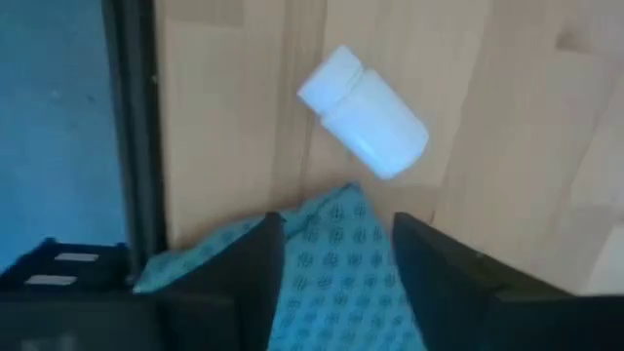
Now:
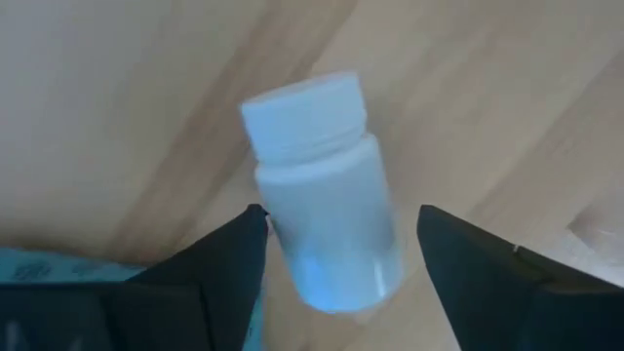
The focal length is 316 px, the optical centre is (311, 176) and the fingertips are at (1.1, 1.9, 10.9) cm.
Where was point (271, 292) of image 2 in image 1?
[362, 182]
